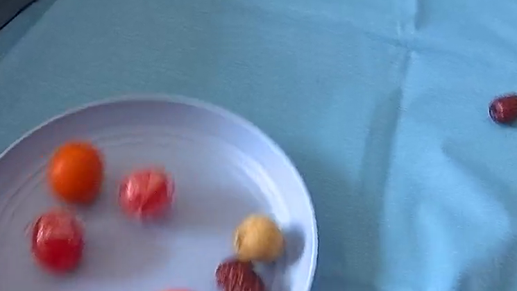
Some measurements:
Suppose the yellowish fruit located at <258, 239> gets packed so it sits right over the small red fruit located at <57, 233>. In the photo, does the yellowish fruit located at <258, 239> move left or right?
Answer: Left.
Where would you grab the small red fruit located at <57, 233>, its right or left side, to pull it out toward the nearest side edge of the image?
Answer: Left.
